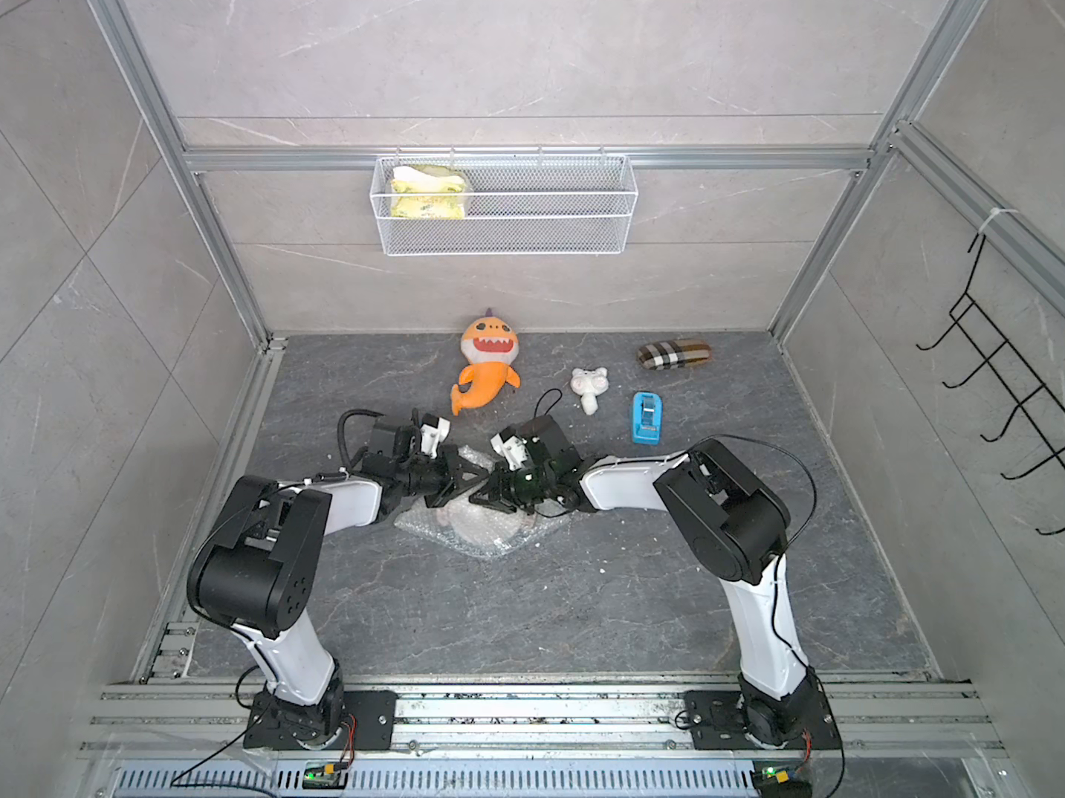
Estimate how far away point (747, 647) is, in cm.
63.6
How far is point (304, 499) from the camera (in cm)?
51.7
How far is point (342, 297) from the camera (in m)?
1.19
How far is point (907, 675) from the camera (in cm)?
80.3
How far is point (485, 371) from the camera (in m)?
1.09
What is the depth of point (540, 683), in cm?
79.9
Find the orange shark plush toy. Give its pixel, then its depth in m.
(489, 342), 1.100 m
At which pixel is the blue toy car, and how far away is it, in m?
(649, 414), 1.045 m
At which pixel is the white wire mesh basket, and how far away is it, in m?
(423, 206), 0.882 m
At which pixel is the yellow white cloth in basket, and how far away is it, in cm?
(421, 192), 88.8 cm
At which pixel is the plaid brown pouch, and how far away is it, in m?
(672, 354), 1.144 m
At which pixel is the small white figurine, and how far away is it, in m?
(589, 385), 1.093 m
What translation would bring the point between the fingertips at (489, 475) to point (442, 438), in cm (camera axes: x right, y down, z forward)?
-7.9, -6.4, -0.3
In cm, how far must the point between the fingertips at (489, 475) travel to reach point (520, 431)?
11.7
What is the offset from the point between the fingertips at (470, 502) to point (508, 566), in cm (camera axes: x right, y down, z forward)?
6.6, 9.3, -5.6
